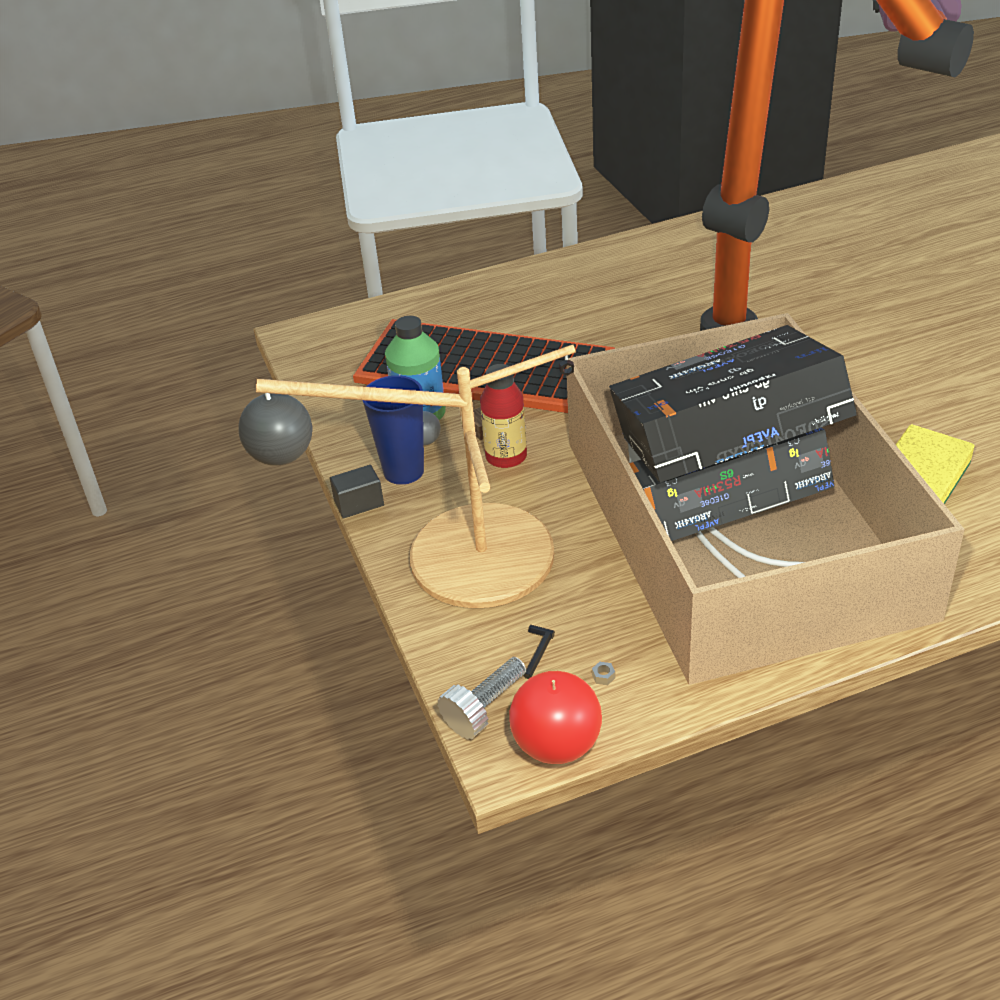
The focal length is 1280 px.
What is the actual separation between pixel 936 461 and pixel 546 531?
1.394 feet

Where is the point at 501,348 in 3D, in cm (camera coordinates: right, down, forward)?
(0.2, -19.0, 160.6)

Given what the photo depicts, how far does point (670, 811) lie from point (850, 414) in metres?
0.856

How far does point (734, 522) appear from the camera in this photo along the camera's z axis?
1.357 metres

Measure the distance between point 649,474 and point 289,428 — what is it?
1.206ft

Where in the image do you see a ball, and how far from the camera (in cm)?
[275, 429], 116.4 cm

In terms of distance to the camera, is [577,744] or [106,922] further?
[106,922]

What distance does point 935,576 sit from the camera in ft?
3.903

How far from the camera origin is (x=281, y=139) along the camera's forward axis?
3671mm

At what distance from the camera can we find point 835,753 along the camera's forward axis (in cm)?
193.0

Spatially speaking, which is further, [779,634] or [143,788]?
[143,788]

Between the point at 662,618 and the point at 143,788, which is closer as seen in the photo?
the point at 662,618

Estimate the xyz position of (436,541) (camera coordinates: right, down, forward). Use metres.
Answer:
(-0.067, 0.044, 1.349)

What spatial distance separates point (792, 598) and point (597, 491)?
0.981ft

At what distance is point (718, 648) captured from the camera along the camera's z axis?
117.5 centimetres

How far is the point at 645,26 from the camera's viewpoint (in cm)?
288.1

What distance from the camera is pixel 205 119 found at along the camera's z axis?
380.9 cm

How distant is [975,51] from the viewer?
150.04 inches

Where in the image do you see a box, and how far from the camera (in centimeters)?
[732, 401], 118.9 centimeters
